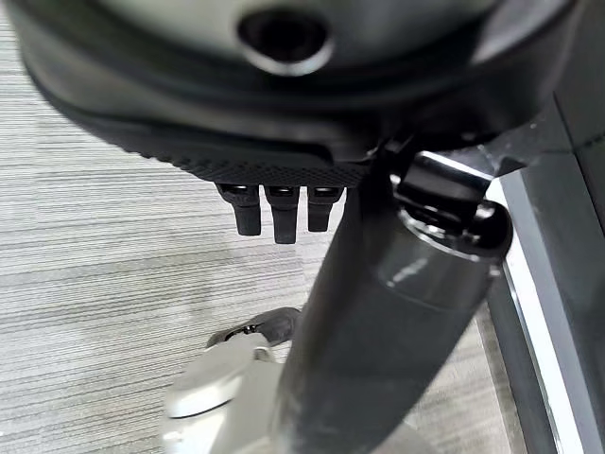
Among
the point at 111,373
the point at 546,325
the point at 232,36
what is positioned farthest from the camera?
the point at 546,325

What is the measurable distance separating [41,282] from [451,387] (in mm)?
865

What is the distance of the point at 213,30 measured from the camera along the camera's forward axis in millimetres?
46

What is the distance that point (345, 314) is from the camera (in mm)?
82

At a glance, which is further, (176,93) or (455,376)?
(455,376)

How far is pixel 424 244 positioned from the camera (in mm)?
67

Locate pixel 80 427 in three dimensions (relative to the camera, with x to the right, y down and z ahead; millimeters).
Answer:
(-388, 312, 469)

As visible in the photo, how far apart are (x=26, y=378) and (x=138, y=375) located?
16.4 centimetres

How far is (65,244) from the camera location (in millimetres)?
518

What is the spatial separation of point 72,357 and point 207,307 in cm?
22.4

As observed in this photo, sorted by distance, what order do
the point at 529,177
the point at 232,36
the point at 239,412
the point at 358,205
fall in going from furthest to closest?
the point at 529,177 > the point at 239,412 > the point at 358,205 > the point at 232,36

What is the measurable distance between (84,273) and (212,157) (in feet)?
1.97

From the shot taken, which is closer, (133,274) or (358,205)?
(358,205)

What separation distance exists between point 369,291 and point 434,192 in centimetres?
3.0

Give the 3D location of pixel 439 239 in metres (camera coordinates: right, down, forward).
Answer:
(0.029, 0.001, 0.068)

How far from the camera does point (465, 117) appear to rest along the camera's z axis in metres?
0.06

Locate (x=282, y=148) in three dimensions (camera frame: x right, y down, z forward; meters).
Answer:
(-0.008, -0.020, 0.067)

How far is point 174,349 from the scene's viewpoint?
53.5 cm

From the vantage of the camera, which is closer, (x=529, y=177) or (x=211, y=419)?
(x=211, y=419)

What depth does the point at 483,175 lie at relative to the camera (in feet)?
0.23

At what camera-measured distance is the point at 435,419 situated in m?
0.66

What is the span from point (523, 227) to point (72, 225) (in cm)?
91.6

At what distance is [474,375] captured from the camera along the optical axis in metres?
0.72
